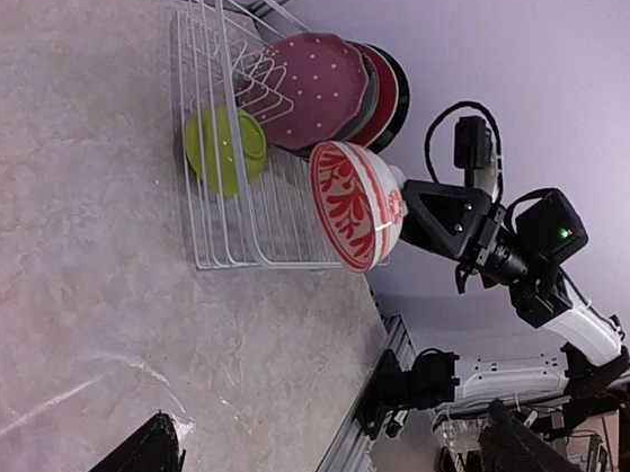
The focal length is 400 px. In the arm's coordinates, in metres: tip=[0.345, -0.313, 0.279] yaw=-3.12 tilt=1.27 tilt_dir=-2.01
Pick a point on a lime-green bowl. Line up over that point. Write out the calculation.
Lime-green bowl: pixel (253, 135)
Going straight down, the gripper lands at: (33, 418)
Offset right in the image ≈ 0.128 m
Offset up in the image ≈ 0.340 m
Image right, in the arm's axes = (cos(yaw), sin(yaw)) = (cos(-3.12), sin(-3.12)) = (-1.000, -0.022)
Image up, in the arm's axes = (-sin(yaw), cos(yaw)) = (0.022, -1.000)
Move = offset right × image right + offset up × image up = 0.128 × (-1.000, -0.022) + 0.340 × (0.022, -1.000) = (-0.121, -0.343) m
Target = tip + move = (0.345, -0.313) + (-0.121, -0.343) = (0.224, -0.656) m
Length of the move = √((-0.121)² + (-0.343)²) = 0.364 m
Already lined up (within 0.02 m)? 0.364 ≥ 0.02, so no
